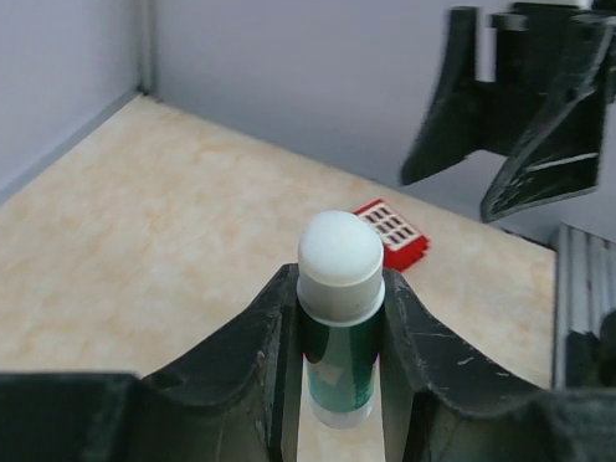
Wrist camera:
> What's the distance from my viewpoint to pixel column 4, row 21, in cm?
~62.0 centimeters.
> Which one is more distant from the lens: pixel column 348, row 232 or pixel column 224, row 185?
Pixel column 224, row 185.
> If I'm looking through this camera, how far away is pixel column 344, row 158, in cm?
~89.9 centimeters.
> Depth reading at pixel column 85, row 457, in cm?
~3.5 centimeters.
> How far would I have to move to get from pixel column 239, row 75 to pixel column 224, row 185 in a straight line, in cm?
~21.1 centimeters.
